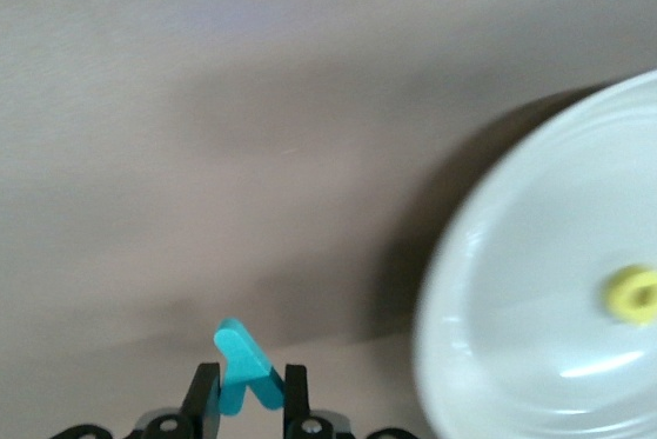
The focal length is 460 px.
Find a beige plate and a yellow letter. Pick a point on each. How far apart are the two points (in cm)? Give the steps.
Beige plate: at (528, 297), depth ≈ 20.0 cm
Yellow letter: at (636, 293), depth ≈ 20.0 cm
Gap in the image plane ≈ 4.8 cm
Depth gap = 20.0 − 20.0 = 0.0 cm
Straight-line distance = √(gap in the image plane² + depth gap²) = √(4.8² + 0.0²) = 4.8 cm
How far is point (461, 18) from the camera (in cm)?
16.7
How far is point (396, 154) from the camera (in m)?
0.181
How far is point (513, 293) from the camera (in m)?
0.198
